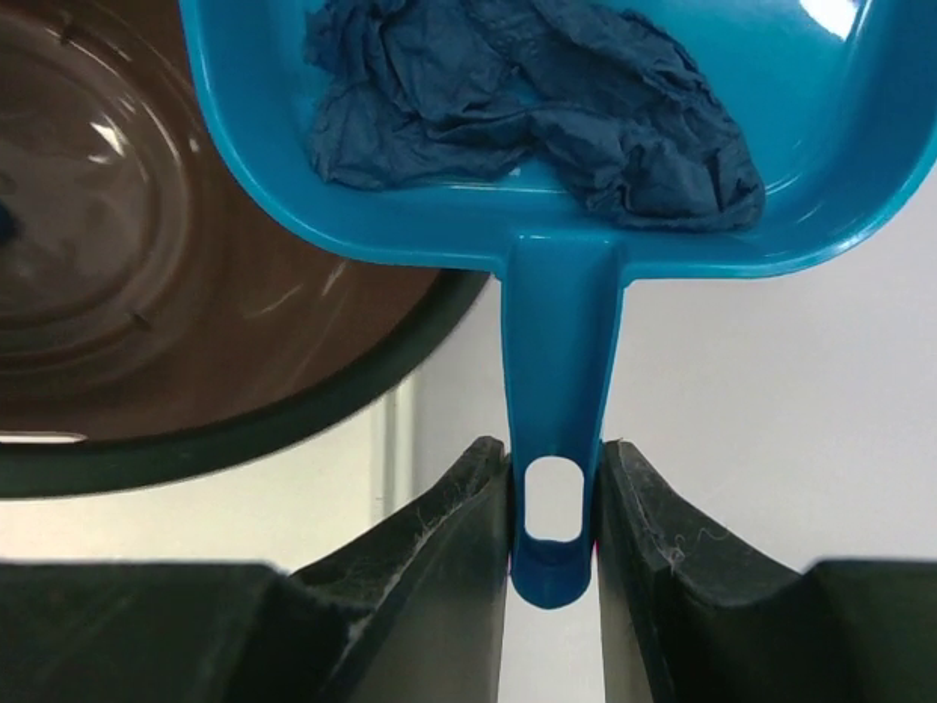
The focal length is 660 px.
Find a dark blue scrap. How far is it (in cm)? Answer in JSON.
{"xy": [438, 64], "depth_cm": 11.0}
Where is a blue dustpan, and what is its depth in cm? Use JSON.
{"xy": [833, 71], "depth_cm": 12.1}
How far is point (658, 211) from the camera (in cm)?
11.2
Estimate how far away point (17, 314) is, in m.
0.29
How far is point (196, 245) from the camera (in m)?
0.32
